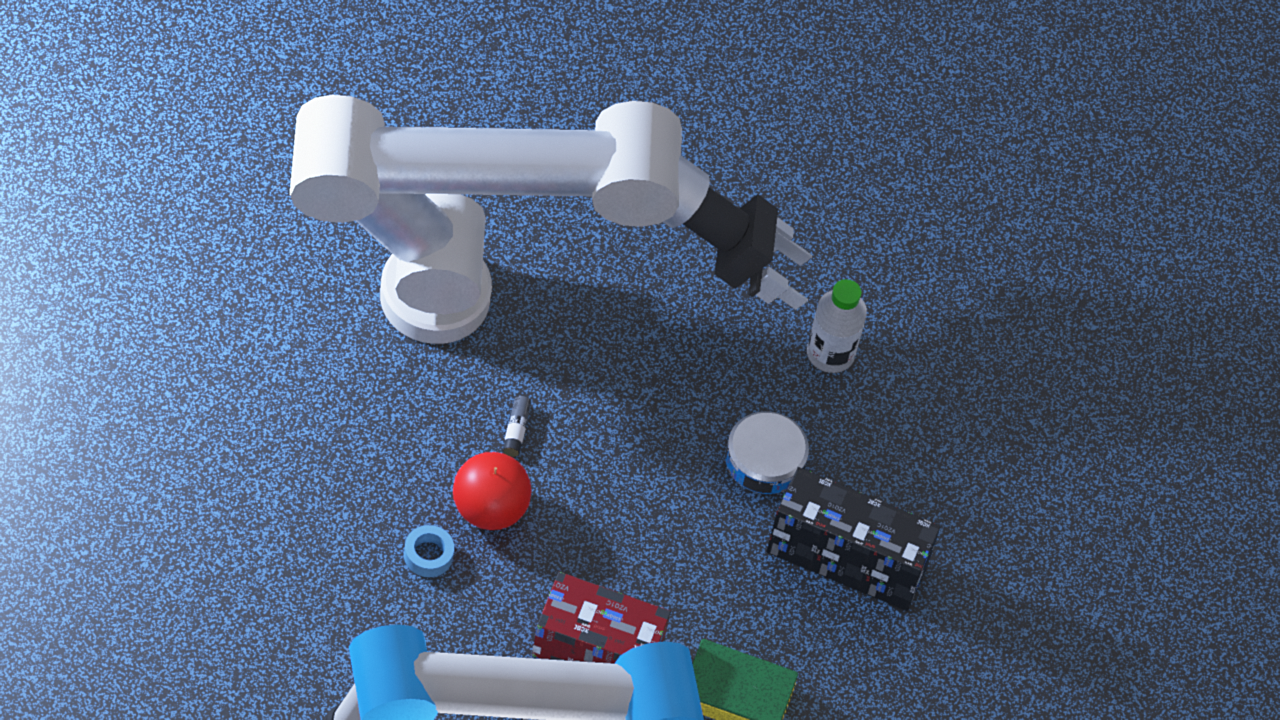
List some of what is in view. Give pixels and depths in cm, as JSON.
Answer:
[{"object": "can", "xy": [766, 452], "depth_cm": 479.4}, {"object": "bottle", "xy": [837, 327], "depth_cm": 482.0}]

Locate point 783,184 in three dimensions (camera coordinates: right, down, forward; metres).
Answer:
(0.157, -0.192, 5.013)

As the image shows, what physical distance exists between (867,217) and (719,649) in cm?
58.3

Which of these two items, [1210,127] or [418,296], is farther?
[1210,127]

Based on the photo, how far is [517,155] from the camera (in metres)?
4.678

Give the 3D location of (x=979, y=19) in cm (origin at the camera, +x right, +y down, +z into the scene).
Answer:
(38.2, -38.3, 515.5)

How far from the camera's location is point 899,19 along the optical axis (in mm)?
5144

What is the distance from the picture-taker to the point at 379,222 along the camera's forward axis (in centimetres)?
470.5

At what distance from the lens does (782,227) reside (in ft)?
15.861

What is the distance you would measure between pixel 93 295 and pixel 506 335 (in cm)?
43.9

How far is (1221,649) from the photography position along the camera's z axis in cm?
476.8

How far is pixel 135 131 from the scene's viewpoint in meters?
4.962

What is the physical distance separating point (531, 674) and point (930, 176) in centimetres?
110.2

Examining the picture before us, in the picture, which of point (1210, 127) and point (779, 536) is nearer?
point (779, 536)

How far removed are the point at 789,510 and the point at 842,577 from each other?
10.6 cm

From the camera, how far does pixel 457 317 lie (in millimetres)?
4841

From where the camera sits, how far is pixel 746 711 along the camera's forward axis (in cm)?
463.9
